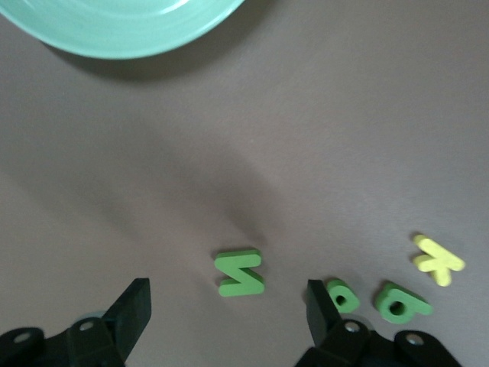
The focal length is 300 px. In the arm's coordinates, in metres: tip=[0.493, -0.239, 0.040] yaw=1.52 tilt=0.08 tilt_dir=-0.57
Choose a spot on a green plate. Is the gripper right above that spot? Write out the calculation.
Green plate: at (94, 28)
Where the gripper would land: (234, 268)
Offset right in the image ~ -0.078 m
Offset up in the image ~ 0.153 m
Image right, in the arm's axes = (cos(yaw), sin(yaw)) = (cos(1.52), sin(1.52)) = (0.051, 0.999)
Image up, in the arm's axes = (-sin(yaw), cos(yaw)) = (-0.999, 0.051)
Move = offset right * image right + offset up * image up = -0.078 * (0.051, 0.999) + 0.153 * (-0.999, 0.051) = (-0.157, -0.070) m
New position = tip + move = (0.493, -0.239) + (-0.157, -0.070) = (0.336, -0.309) m
Distance to move = sqrt((-0.157)**2 + (-0.070)**2) = 0.172 m
Lined up (within 0.02 m)? 0.172 >= 0.02, so no
